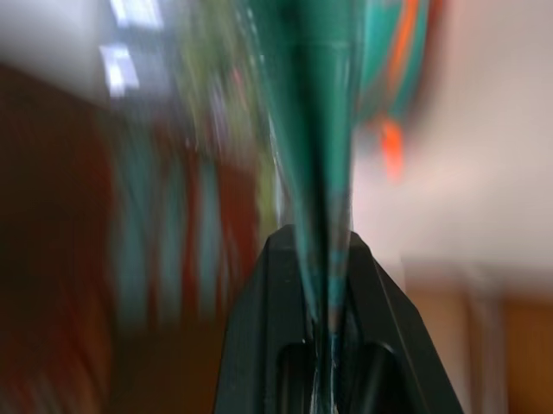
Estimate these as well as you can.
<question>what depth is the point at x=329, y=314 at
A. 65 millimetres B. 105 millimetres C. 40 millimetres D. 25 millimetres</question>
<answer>A. 65 millimetres</answer>
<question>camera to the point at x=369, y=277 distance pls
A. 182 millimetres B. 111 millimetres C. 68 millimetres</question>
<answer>C. 68 millimetres</answer>
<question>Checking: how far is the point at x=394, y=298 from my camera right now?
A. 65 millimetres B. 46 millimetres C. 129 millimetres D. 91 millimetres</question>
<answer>A. 65 millimetres</answer>
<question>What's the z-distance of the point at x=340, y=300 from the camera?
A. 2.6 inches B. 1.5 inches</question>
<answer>A. 2.6 inches</answer>
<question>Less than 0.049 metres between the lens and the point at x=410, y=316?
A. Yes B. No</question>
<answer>B. No</answer>
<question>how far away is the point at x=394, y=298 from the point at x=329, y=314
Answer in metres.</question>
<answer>0.013 metres</answer>
